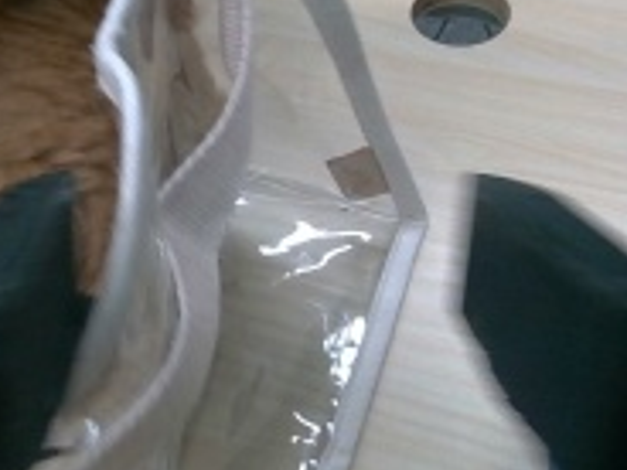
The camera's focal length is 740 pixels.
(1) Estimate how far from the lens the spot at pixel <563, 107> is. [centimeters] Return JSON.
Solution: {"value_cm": 35.8}
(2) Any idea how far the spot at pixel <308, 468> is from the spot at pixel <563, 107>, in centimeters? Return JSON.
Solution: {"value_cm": 20.2}
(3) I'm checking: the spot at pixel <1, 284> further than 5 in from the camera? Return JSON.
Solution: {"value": false}
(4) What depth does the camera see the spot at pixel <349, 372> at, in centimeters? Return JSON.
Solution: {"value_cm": 30.0}
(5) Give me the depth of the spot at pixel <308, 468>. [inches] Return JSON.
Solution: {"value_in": 11.1}
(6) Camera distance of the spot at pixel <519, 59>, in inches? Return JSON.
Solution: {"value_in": 14.8}
